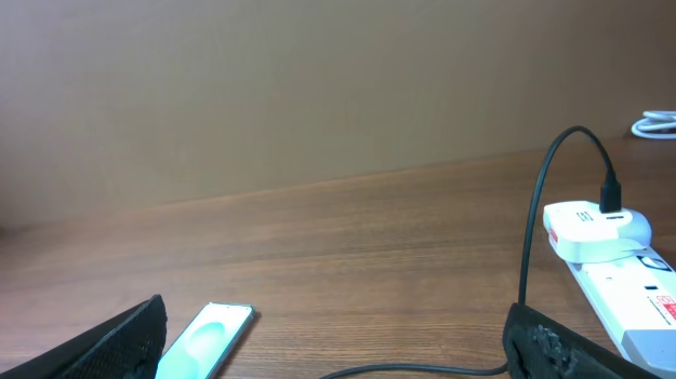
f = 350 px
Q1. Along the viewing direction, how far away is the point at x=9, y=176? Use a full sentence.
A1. The range from the camera to the point at x=9, y=176 is 77.8 cm.

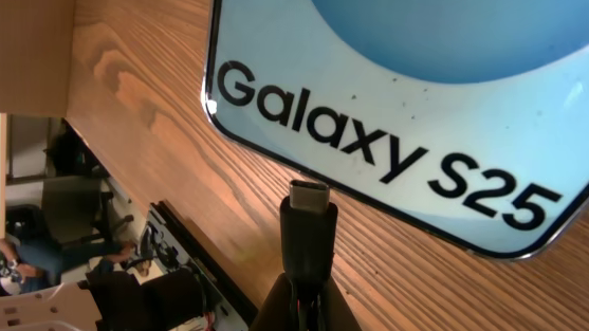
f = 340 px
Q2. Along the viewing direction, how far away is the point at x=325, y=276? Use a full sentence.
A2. The range from the camera to the point at x=325, y=276 is 8.5 cm.

